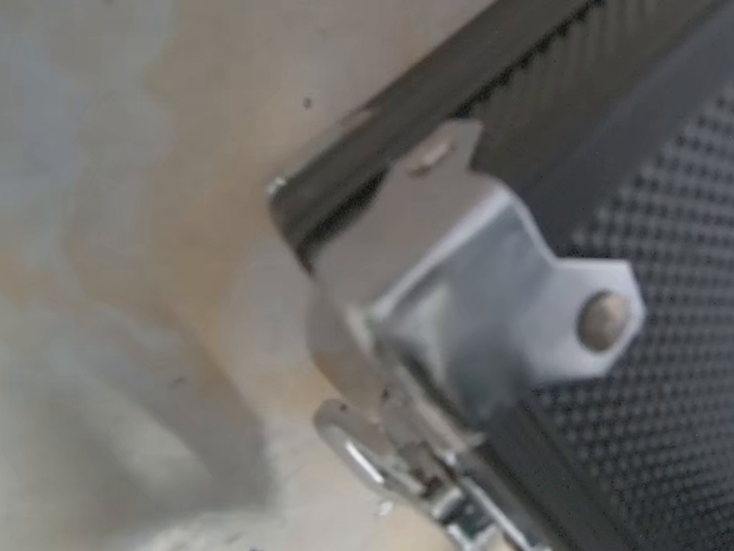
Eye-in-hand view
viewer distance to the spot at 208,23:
3.3 inches
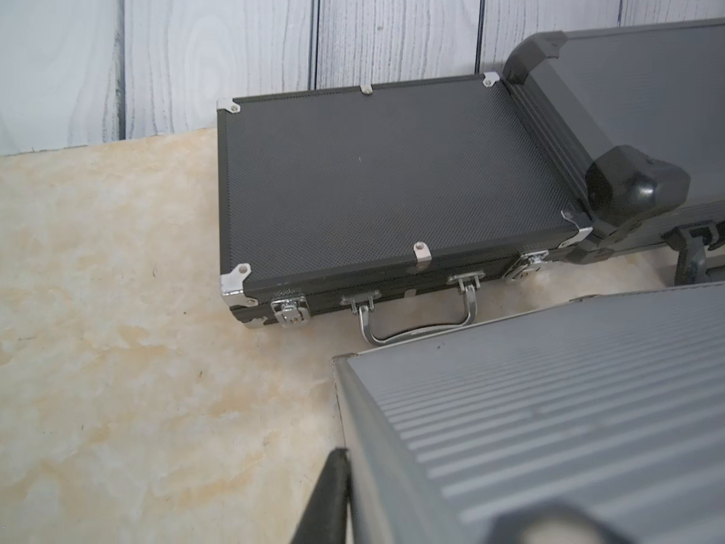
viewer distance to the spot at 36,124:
11.3 inches
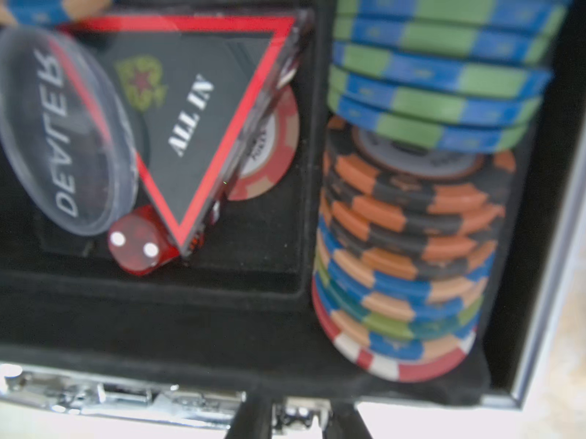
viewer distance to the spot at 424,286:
2.0 inches
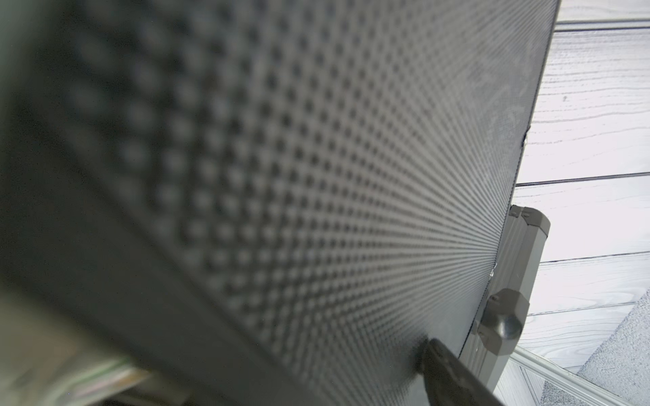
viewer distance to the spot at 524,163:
14.5 inches
